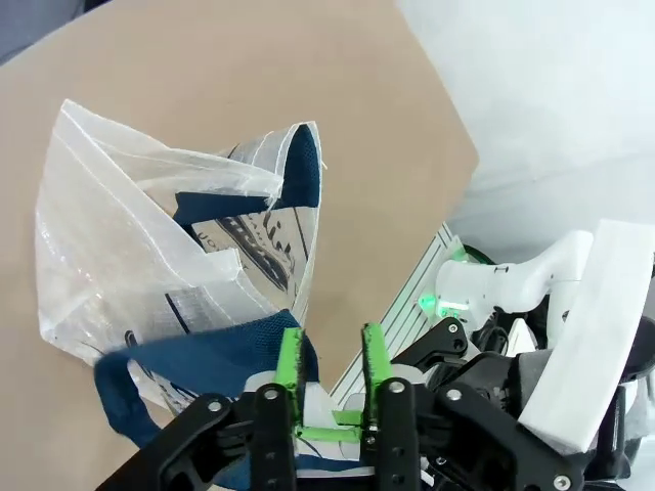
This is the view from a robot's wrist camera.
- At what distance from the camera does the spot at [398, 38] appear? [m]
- about 0.643 meters
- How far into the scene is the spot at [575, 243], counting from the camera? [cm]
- about 68.7 centimeters
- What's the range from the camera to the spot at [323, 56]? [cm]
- about 52.6 centimeters
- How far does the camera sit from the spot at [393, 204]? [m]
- about 0.606 meters
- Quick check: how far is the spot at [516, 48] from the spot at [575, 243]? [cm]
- about 56.6 centimeters
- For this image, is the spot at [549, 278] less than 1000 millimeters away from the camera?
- yes
